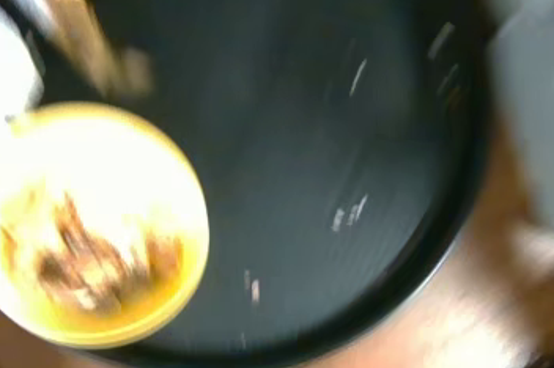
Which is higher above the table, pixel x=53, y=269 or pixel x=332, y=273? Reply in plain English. The one that's higher is pixel x=53, y=269.
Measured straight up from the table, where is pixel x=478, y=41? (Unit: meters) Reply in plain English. Relative to the table, the height of pixel x=478, y=41 is 0.015 meters.
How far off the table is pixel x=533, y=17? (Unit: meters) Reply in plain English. Relative to the table, the height of pixel x=533, y=17 is 0.059 meters.
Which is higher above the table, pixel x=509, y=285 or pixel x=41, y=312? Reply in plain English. Of pixel x=509, y=285 and pixel x=41, y=312, pixel x=41, y=312 is higher.
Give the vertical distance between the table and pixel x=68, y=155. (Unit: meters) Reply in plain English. Relative to the table, the height of pixel x=68, y=155 is 0.028 meters.
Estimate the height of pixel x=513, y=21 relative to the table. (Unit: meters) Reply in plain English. Measured up from the table, pixel x=513, y=21 is at 0.042 meters.
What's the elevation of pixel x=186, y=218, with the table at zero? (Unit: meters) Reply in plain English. Measured up from the table, pixel x=186, y=218 is at 0.035 meters.
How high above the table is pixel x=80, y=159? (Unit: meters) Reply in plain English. Measured up from the table, pixel x=80, y=159 is at 0.025 meters.
